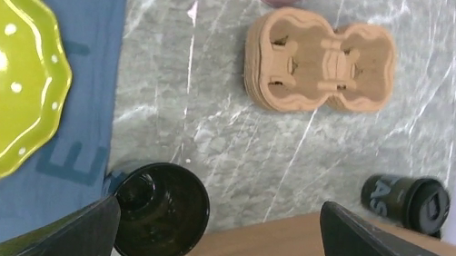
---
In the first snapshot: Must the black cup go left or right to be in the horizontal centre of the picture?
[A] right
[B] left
B
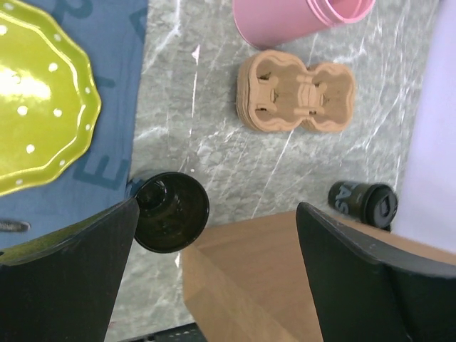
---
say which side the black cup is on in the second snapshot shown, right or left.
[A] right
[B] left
A
